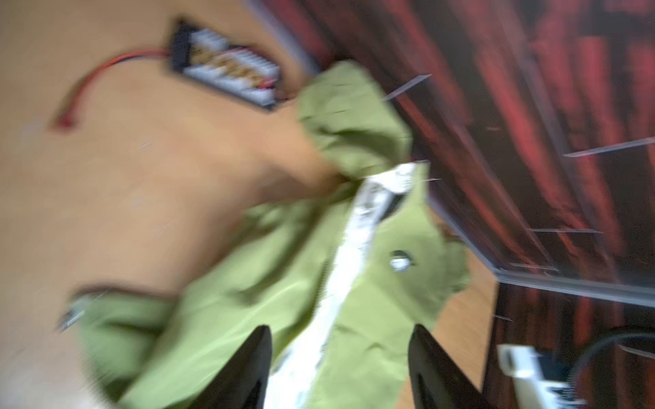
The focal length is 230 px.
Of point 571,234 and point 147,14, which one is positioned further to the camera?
point 571,234

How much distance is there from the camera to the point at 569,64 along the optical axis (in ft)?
0.875

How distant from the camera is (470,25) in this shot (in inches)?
10.95

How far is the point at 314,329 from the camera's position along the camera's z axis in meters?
0.306

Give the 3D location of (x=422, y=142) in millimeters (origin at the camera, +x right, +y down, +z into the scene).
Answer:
(172, -127, 470)

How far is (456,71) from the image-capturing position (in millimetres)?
328

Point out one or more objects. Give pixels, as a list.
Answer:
- red wire (102,67)

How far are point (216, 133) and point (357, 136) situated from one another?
0.214 metres

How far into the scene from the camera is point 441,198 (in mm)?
604

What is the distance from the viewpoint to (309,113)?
0.390 m

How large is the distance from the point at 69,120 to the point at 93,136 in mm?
22

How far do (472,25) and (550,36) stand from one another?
8.2cm

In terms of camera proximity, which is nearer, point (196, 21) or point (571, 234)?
point (196, 21)

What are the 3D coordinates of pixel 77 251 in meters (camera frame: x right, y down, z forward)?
(-0.267, 0.040, 0.235)

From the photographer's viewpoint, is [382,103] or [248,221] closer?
[248,221]

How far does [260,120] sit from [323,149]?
106 millimetres

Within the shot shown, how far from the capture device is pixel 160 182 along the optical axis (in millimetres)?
278

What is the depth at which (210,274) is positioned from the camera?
0.243 metres
